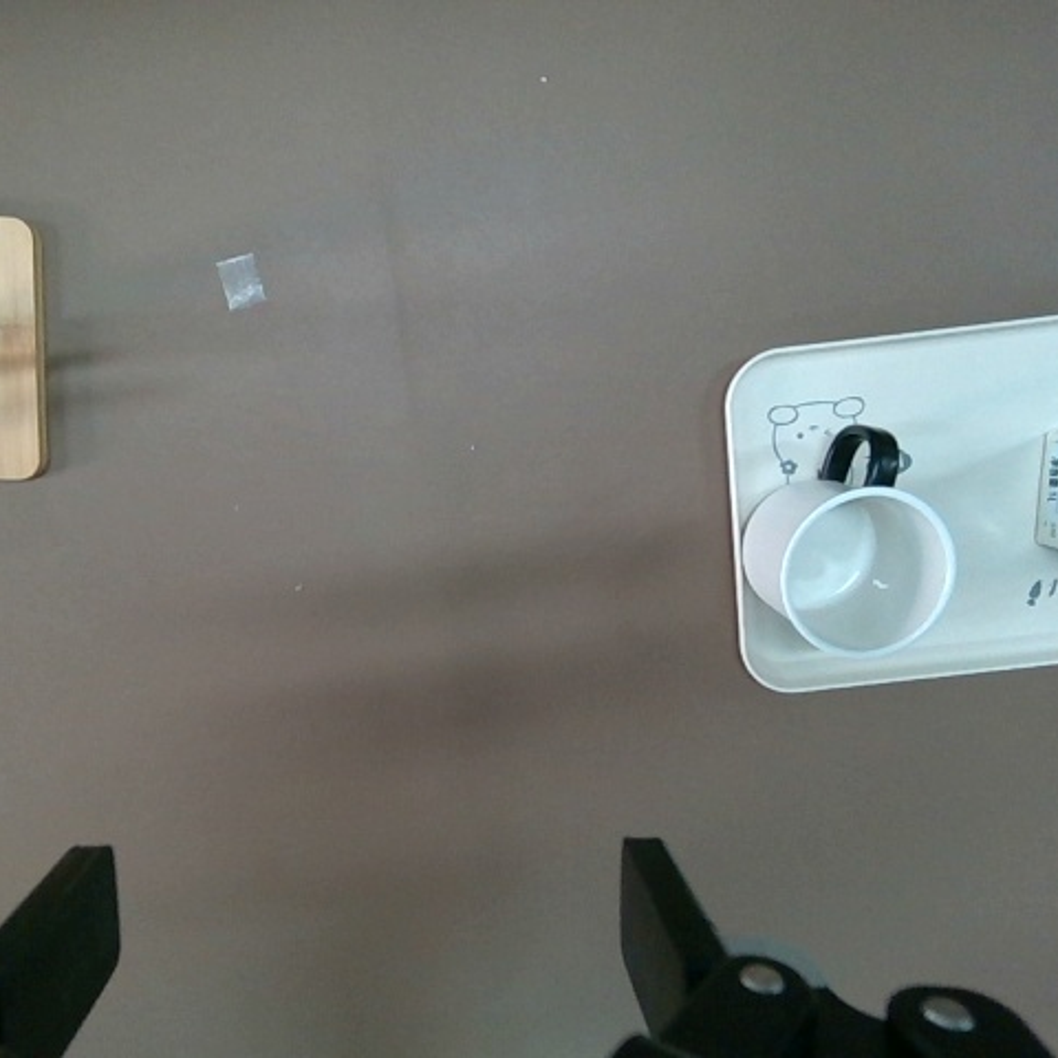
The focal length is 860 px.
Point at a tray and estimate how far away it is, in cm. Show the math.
Pixel: (973, 397)
Endpoints: (917, 334), (953, 676)
Apparent span = √((953 - 917)² + (676 - 334)²) = 344 px
Physical span ≈ 22.1 cm
Depth = focal length · physical span / apparent span = 860 · 22.1 / 344 = 55.2 cm
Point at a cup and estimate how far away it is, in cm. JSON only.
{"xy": [849, 560], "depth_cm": 54.3}
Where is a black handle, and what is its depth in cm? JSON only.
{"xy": [884, 463], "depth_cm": 46.0}
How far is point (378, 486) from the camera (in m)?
0.541
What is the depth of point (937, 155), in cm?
50.1
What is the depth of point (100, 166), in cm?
51.3
